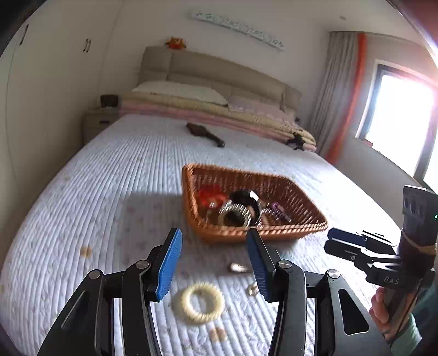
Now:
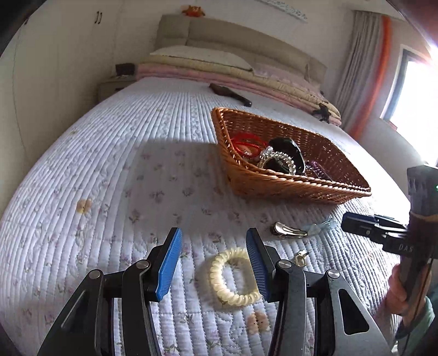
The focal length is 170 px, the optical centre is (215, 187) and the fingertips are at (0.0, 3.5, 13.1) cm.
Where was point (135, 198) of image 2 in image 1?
[125, 247]
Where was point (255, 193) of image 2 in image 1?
[215, 242]
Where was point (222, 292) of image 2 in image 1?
[190, 313]
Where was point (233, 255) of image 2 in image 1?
[197, 287]
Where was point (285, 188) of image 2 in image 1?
[237, 238]
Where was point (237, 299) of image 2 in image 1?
[200, 317]
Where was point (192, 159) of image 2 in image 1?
[167, 211]
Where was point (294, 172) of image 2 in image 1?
[248, 222]
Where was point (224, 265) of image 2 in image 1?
[191, 294]
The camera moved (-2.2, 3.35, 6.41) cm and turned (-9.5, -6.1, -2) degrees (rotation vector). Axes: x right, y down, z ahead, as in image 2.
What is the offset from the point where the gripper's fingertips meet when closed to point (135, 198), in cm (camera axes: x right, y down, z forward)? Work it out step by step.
Same point in image 1: (125, 247)
Lens distortion: too large to triangulate
Depth by eye ≈ 17.3 cm
Right of the camera ≈ -8.9 cm
Down from the camera ≈ 1.3 cm
Offset = (right, down, depth) - fingertips = (-8.9, 1.3, 17.3) - (0.0, 3.5, 13.1) = (-8.9, -2.2, 4.2) cm
If I closed now, would that point be between the fingertips? no
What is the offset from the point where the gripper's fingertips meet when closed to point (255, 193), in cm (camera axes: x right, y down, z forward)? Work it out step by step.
Same point in image 1: (215, 242)
Lens distortion: small
With the camera's turn undone = (215, 242) rotated by (9.5, 6.1, 2) degrees = (231, 213)
Disparity in x = 231 - 255 = -24 px
Pixels from centre = 231 - 215 = 16 px
Depth = (focal length * move right - pixels from centre * move ahead) / disparity = (170 * (-2.2) - 16 * 6.41) / (-24) = (-374 - 102.56) / (-24) = -476.56 / (-24) = 19.9 cm
Right of the camera = (x - centre x) * depth / focal length = (255 - 215) * 19.9 / 170 = 4.7 cm
Down from the camera = (y - centre y) * depth / focal length = (193 - 187) * 19.9 / 170 = 0.7 cm
Offset = (right, down, depth) - fingertips = (4.7, 0.7, 19.9) - (0.0, 3.5, 13.1) = (4.7, -2.8, 6.8) cm
If I closed now, would that point be between the fingertips? no
